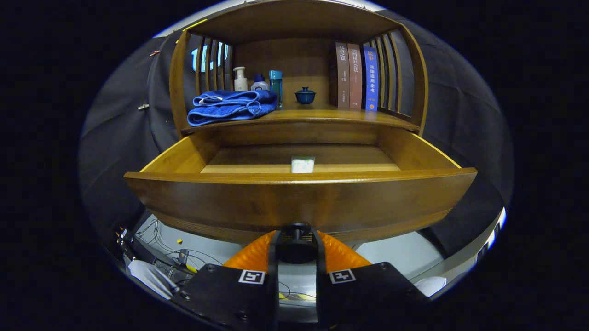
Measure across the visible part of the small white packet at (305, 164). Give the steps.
Physical span ≈ 5.1 cm
Edge pixels: (290, 164), (314, 164)
Span in pixels = 314 - 290 = 24 px
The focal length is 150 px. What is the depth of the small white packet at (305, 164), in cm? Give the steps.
Distance from the camera = focal length × physical span / span in pixels = 150 × 5.1 / 24 = 31.9 cm
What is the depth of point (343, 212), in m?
0.126
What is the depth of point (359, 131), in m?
0.390
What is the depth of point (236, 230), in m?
0.145
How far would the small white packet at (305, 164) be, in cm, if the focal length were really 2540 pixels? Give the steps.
Distance from the camera = focal length × physical span / span in pixels = 2540 × 5.1 / 24 = 539.8 cm
